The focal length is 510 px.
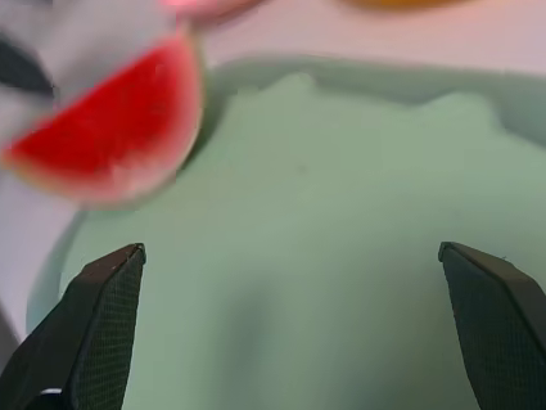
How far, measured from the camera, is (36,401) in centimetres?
7.4

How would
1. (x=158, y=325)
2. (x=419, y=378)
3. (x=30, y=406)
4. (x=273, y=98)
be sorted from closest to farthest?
1. (x=30, y=406)
2. (x=419, y=378)
3. (x=158, y=325)
4. (x=273, y=98)

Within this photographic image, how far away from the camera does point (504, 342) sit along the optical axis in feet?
0.316

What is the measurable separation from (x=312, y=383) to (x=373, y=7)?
206mm

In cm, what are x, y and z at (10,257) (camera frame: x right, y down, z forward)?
(-20.2, 4.1, 37.8)

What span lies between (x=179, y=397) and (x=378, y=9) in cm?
21.9

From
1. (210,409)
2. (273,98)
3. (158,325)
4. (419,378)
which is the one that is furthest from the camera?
(273,98)

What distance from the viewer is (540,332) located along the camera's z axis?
0.287 ft

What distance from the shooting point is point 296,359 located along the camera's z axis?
17.6cm

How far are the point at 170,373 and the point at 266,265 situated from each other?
61mm

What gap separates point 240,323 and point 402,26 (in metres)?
0.164

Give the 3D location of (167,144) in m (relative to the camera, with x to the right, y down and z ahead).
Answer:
(-0.061, -0.034, 0.290)

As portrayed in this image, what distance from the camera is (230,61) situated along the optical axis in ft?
1.146

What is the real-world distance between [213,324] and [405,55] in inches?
5.88

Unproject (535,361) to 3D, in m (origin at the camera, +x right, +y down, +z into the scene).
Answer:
(0.044, 0.026, 0.085)

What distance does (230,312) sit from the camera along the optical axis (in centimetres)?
20.8

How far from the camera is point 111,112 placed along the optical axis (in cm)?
28.7

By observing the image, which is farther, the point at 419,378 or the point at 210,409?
the point at 210,409

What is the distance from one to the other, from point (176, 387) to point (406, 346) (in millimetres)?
97

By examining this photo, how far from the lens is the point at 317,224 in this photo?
0.209 m

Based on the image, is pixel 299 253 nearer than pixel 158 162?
Yes

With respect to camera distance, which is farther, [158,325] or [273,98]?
[273,98]

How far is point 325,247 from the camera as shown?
0.653 feet
